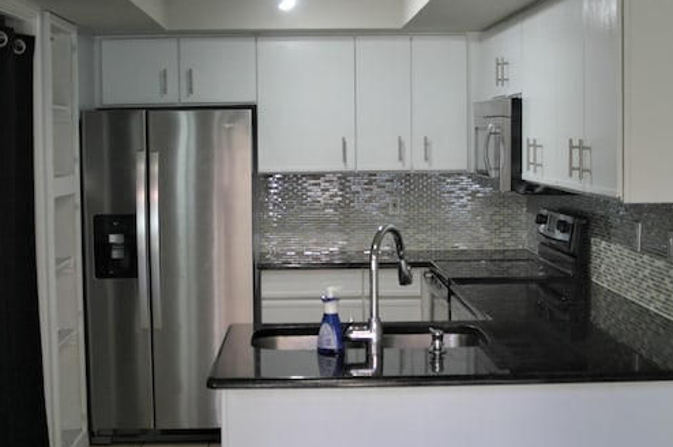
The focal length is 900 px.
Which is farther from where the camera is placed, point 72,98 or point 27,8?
point 72,98

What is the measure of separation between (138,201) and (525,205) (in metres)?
2.32

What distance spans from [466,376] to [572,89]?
1.30 meters

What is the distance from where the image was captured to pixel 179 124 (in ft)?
15.7

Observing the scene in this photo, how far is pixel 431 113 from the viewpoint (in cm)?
513

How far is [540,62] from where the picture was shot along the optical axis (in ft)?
12.6

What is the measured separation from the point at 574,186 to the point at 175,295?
2356 millimetres

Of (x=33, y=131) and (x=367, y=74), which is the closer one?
(x=33, y=131)

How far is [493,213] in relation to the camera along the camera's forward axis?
5.53m

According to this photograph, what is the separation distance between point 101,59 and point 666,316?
331 centimetres

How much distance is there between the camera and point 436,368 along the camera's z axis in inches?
109

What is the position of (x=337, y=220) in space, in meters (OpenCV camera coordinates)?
(0.00, -0.02, 5.52)

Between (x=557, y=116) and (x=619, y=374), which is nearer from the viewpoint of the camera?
(x=619, y=374)

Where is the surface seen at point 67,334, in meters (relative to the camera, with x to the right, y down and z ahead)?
(-1.38, 0.57, 4.62)

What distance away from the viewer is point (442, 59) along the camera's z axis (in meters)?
5.12

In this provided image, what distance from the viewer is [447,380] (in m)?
2.66

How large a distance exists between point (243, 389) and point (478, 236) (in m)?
3.10

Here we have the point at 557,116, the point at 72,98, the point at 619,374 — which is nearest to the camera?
the point at 619,374

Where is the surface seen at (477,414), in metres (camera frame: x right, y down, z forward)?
(0.43, 0.58, 2.74)

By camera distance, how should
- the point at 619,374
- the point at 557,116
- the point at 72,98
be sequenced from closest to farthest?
the point at 619,374
the point at 557,116
the point at 72,98

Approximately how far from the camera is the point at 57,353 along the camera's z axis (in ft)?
14.2

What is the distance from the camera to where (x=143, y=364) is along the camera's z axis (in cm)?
489

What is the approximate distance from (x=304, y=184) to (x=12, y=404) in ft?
7.73
